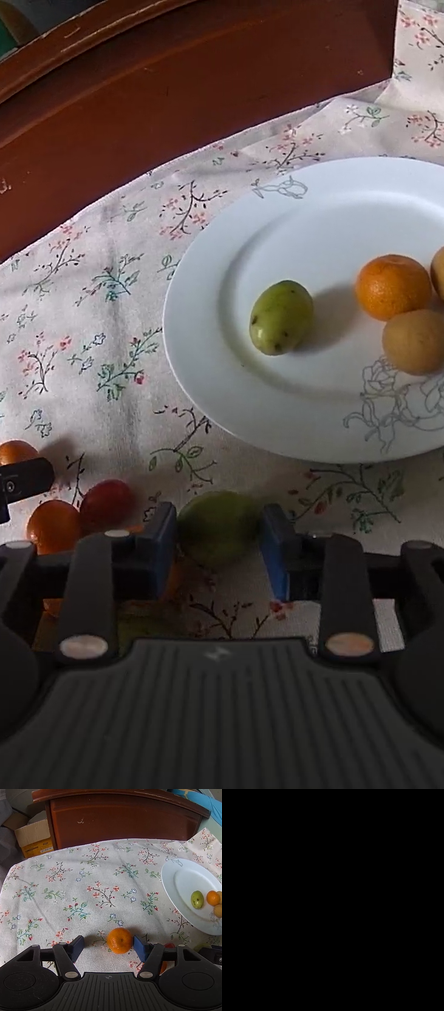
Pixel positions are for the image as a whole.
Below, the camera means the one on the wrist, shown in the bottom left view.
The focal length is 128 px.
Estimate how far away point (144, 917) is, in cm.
19.0
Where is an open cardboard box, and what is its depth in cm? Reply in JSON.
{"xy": [32, 838], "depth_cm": 31.9}
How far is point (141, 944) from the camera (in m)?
0.11
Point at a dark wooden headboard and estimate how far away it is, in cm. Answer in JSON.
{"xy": [122, 819], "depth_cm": 25.5}
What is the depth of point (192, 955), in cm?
7.4
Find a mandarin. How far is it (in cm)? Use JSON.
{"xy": [120, 940], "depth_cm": 14.7}
